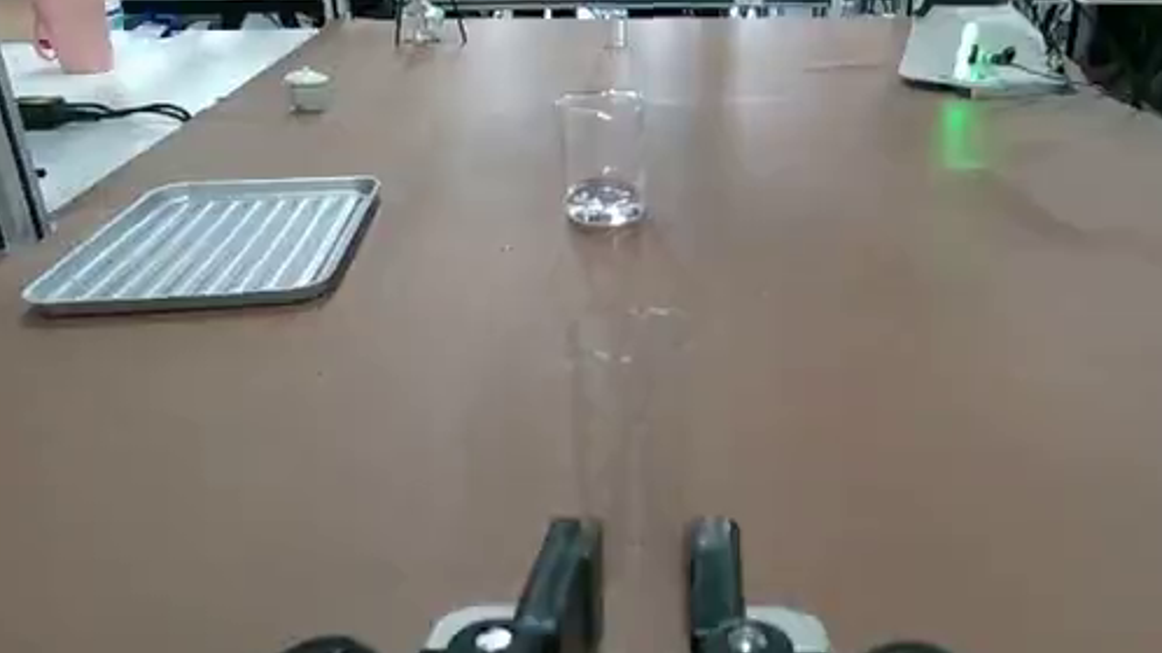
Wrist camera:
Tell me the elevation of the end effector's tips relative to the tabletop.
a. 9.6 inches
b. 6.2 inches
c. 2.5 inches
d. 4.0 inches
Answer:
b. 6.2 inches
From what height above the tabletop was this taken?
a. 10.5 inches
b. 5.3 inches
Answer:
a. 10.5 inches
